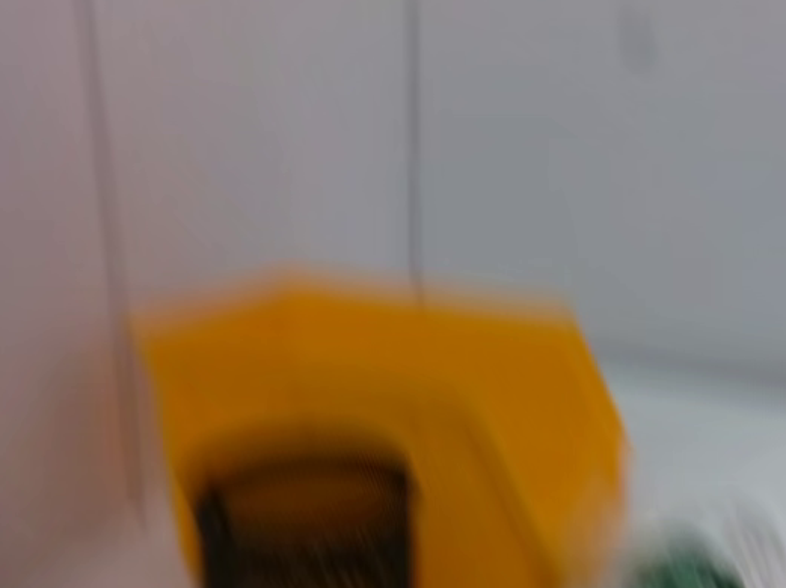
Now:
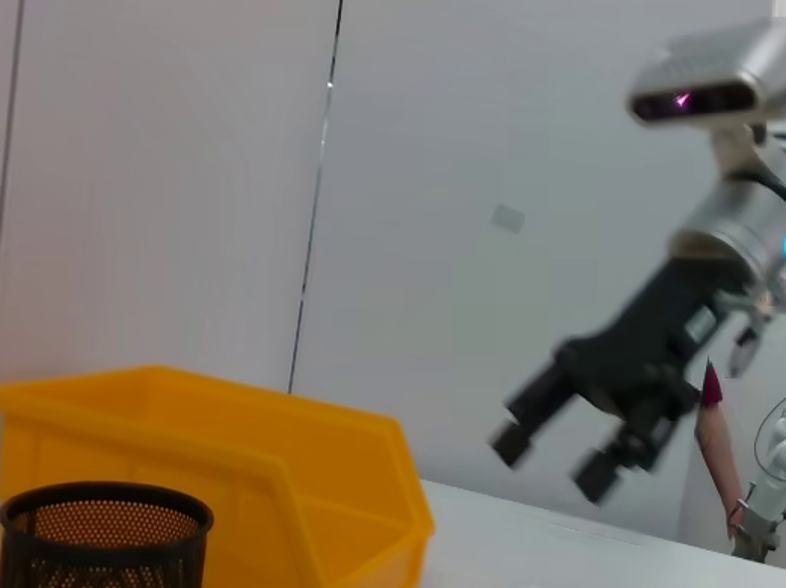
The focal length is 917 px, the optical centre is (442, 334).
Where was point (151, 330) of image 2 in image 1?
[283, 249]
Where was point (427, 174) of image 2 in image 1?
[548, 31]
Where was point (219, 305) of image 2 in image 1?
[345, 211]
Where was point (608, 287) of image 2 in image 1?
[772, 134]
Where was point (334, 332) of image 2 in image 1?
[462, 224]
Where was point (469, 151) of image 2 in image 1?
out of view
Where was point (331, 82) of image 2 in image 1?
out of view
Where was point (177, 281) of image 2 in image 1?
[301, 191]
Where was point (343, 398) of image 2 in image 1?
[480, 294]
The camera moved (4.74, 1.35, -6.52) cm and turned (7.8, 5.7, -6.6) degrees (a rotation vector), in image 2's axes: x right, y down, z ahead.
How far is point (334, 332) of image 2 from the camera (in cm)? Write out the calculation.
Same point in image 1: (462, 224)
Lens distortion: small
With the camera's turn undone = (462, 224) rotated by (-7.8, -5.7, 6.6) degrees = (376, 347)
Shift in x = 376 - 334 = 42 px
Pixels from centre = 376 - 442 = -66 px
Depth = (focal length * move right - pixels from centre * move ahead) / shift = (917 * 4.74 - (-66) * (-6.52)) / 42 = (4346.58 - 430.32) / 42 = 3916.26 / 42 = 93.2 cm
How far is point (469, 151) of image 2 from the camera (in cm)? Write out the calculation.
Same point in image 1: out of view, so can't triangulate
Depth by eye ~ 88.5 cm
